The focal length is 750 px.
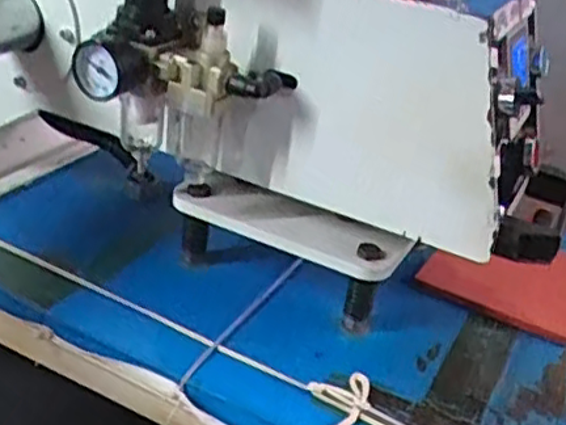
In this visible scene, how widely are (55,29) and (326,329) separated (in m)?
0.327

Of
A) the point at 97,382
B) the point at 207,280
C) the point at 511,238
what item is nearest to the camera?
the point at 511,238

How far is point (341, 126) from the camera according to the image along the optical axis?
52.1 cm

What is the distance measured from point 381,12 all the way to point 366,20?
0.011 meters

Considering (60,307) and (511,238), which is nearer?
(511,238)

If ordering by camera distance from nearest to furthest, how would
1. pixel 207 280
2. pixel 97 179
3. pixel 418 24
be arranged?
pixel 418 24 → pixel 207 280 → pixel 97 179

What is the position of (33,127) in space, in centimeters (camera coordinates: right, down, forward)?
(-25.5, -8.6, 76.6)

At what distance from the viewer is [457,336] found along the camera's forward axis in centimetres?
58.2

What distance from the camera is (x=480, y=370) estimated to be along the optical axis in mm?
553

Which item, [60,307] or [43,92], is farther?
[43,92]

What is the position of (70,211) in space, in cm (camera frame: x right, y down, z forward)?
(-21.4, -0.1, 75.4)

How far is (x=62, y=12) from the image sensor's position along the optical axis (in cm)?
60.7

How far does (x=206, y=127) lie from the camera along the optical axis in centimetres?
53.2

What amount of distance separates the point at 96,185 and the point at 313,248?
0.285 metres

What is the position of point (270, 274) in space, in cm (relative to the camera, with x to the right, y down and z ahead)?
(-1.0, 5.2, 62.2)

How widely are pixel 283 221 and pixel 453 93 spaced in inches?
6.78

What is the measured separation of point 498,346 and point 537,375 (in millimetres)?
38

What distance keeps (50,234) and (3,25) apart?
22.1 cm

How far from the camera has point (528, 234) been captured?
508mm

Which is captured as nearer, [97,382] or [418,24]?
[418,24]

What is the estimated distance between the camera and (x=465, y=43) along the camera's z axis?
455 mm

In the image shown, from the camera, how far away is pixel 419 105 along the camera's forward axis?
0.477m

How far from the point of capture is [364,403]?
503 mm
